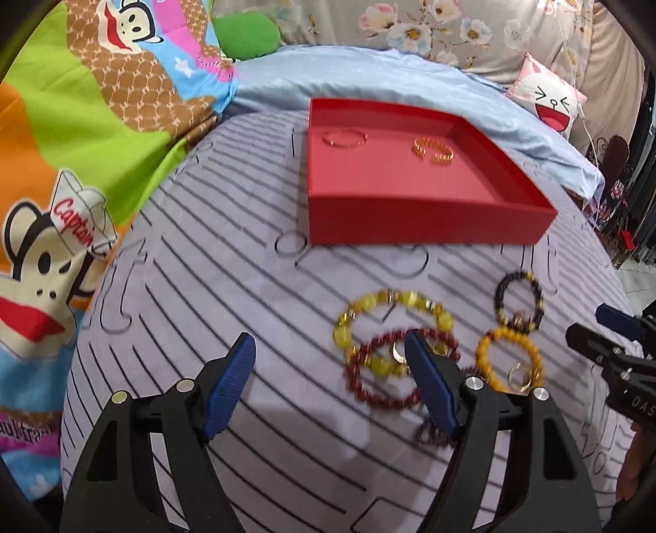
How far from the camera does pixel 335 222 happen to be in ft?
0.563

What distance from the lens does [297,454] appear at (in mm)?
109

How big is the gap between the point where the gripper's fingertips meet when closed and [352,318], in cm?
3.3

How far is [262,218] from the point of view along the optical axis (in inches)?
8.37

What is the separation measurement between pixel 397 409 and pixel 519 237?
7.83 inches

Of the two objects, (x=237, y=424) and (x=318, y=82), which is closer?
(x=237, y=424)

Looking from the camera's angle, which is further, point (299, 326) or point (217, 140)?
point (217, 140)

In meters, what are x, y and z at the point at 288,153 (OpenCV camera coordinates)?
(-0.048, -0.139, 0.285)

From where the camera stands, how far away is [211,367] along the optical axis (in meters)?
0.083

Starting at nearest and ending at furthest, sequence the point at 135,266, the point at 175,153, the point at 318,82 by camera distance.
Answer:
the point at 135,266 → the point at 175,153 → the point at 318,82

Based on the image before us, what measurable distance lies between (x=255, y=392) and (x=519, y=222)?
0.817ft

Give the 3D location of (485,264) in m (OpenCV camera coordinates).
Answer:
(0.138, -0.002, 0.191)

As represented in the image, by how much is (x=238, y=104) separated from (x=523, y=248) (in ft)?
1.843

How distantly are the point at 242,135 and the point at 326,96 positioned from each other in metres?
0.224

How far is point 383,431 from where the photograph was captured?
11.8 cm

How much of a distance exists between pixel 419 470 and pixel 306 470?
64 millimetres

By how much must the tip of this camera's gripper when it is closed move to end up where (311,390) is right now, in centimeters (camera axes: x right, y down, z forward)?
(-0.9, 3.6, 0.2)

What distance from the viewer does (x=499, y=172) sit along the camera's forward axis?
0.251 meters

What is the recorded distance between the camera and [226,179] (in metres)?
0.249

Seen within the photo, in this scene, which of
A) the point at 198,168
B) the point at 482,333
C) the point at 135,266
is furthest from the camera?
the point at 198,168

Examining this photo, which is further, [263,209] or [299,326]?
[263,209]

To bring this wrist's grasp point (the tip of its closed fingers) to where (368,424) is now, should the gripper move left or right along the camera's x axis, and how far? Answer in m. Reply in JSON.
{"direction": "right", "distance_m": 0.023}

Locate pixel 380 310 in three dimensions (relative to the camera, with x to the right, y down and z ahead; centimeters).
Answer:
(3.5, 3.0, 16.5)

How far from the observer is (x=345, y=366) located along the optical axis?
0.467ft

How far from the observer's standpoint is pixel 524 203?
21.6cm

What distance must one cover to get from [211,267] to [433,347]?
16.8 cm

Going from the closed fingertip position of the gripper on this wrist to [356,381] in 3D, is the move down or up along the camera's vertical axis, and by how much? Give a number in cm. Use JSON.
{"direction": "down", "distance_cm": 3.0}
